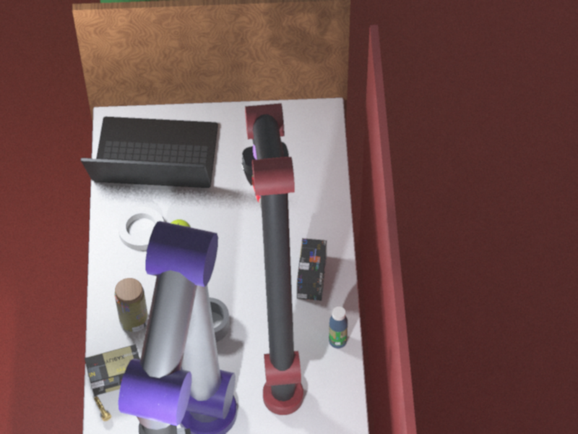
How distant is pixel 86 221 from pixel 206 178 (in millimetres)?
985

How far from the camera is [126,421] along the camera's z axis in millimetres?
3746

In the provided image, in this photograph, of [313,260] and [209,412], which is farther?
[313,260]

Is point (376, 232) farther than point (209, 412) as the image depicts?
Yes

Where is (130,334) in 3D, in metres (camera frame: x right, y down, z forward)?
(-0.378, 0.280, 3.875)

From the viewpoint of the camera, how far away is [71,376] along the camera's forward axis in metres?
4.61

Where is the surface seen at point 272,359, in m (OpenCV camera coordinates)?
(-0.036, 0.315, 3.607)

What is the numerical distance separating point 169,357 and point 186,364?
0.39 m

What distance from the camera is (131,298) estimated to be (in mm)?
3765

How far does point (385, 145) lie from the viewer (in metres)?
3.85

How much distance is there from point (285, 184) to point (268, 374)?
23.25 inches

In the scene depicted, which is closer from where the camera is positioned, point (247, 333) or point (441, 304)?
point (247, 333)

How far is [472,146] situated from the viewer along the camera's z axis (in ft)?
16.58

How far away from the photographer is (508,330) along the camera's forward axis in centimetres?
468.3

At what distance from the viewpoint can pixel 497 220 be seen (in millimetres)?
4896

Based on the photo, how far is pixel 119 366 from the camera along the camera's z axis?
374.9 centimetres

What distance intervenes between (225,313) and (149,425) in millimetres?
733
